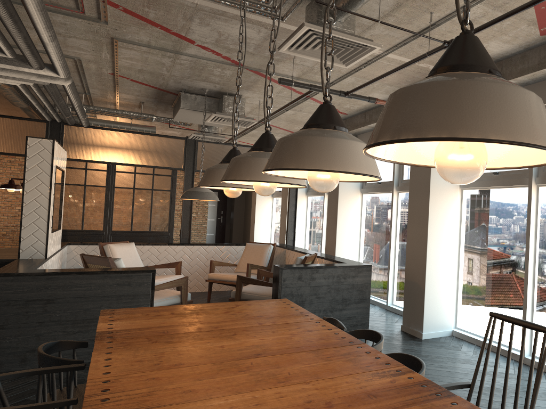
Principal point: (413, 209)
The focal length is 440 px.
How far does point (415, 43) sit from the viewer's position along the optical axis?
4.21 m

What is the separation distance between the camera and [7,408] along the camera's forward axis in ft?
5.05

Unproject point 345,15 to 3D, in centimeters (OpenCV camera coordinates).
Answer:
(-50, -140, 321)

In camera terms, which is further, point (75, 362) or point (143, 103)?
point (143, 103)

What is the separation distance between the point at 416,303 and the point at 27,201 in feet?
14.2

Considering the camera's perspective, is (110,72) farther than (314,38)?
Yes

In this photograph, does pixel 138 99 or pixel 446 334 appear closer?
pixel 446 334

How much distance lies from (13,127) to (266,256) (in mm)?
4311

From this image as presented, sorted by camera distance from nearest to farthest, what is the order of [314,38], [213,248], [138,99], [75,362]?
[75,362], [314,38], [138,99], [213,248]

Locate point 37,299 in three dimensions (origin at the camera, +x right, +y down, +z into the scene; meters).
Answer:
(-3.23, 0.78, 3.80)

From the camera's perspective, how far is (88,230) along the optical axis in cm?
823

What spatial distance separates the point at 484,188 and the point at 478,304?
140 cm

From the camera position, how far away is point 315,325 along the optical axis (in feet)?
8.47

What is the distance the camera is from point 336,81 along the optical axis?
5.47m

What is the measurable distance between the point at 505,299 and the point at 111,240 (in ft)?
25.0

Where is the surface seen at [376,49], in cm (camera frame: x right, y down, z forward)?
(-29, -122, 338)

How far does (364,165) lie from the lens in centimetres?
128

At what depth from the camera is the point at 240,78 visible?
2.50m

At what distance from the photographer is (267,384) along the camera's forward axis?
1.66 meters

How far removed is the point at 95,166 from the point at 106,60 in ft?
13.3

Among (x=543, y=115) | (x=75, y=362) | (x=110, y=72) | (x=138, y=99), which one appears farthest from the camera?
(x=138, y=99)

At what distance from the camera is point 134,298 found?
4.19 meters

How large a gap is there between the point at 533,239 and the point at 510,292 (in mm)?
695
